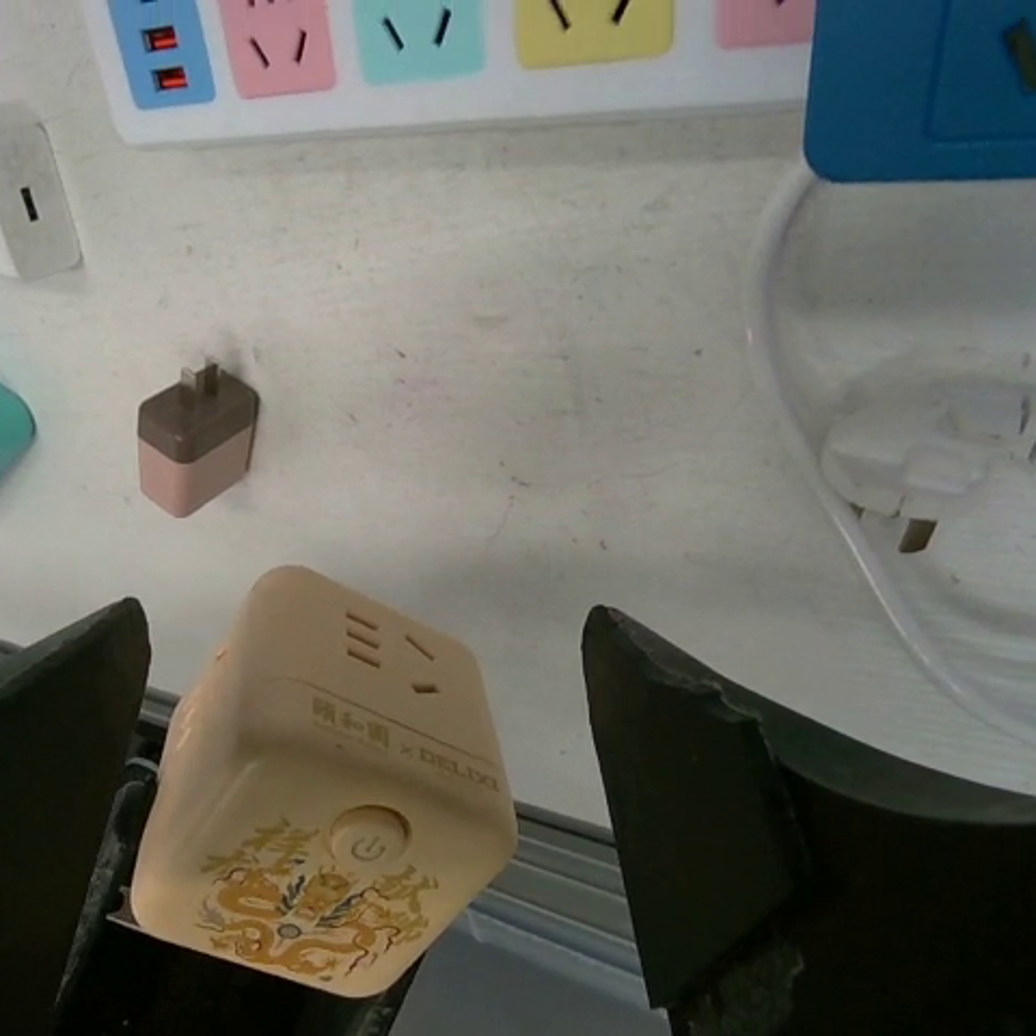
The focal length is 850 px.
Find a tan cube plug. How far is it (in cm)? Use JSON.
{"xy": [335, 810], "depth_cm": 14.1}
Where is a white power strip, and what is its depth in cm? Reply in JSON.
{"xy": [378, 65], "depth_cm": 20.1}
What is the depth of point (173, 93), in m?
0.239
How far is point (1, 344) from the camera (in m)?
0.417
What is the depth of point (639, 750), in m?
0.116
